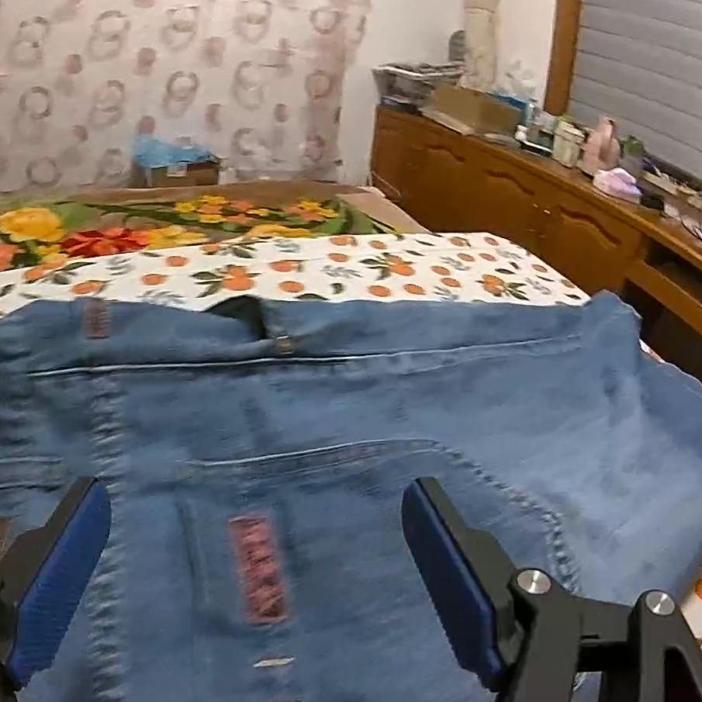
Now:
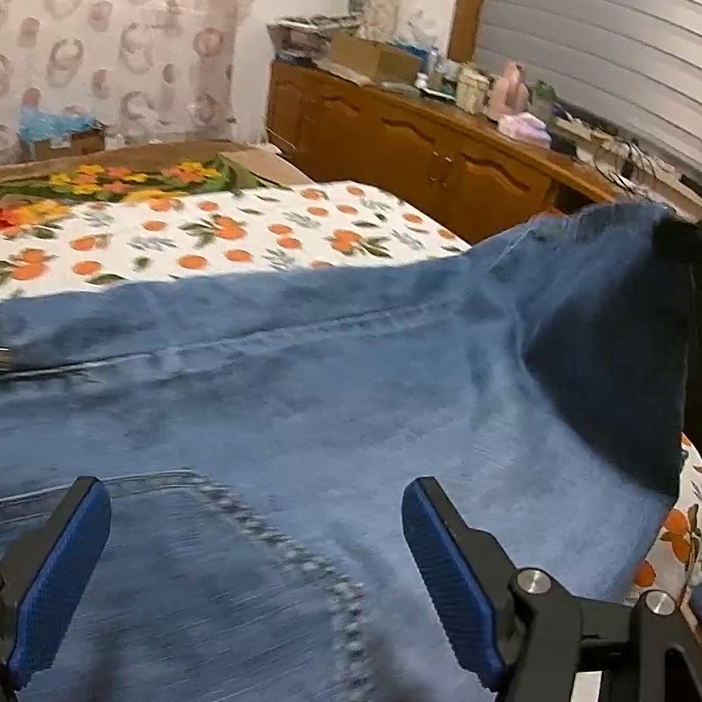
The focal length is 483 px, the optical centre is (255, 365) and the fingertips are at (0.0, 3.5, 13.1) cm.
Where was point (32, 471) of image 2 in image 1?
[316, 432]
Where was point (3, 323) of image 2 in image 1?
[284, 317]
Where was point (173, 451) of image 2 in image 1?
[413, 425]
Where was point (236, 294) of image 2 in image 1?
[441, 316]
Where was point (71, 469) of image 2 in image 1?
[347, 433]
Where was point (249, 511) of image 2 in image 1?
[477, 469]
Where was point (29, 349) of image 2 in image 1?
[305, 340]
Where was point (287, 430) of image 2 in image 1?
[490, 418]
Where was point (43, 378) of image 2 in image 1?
[315, 364]
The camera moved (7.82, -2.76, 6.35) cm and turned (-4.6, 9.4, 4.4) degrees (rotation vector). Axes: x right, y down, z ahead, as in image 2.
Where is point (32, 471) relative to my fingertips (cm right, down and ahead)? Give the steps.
Same point in image 1: (316, 432)
Lens distortion: too large to triangulate
Depth by eye: about 16.6 cm
Right of the camera: about -8.4 cm
Down from the camera: about 4.0 cm
Offset = (right, down, depth) - fingertips = (-8.4, 4.0, 16.6) - (0.0, 3.5, 13.1) = (-8.4, 0.5, 3.5) cm
Would closing now pinch that exact spot? no
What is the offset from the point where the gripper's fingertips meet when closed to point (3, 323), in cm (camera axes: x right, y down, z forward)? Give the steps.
Same point in image 1: (284, 317)
Lens distortion: too large to triangulate
Depth by eye: about 18.4 cm
Right of the camera: about -10.7 cm
Down from the camera: about -1.8 cm
Offset = (right, down, depth) - fingertips = (-10.7, -1.8, 18.4) - (0.0, 3.5, 13.1) = (-10.7, -5.3, 5.3) cm
Would closing now pinch that exact spot? no
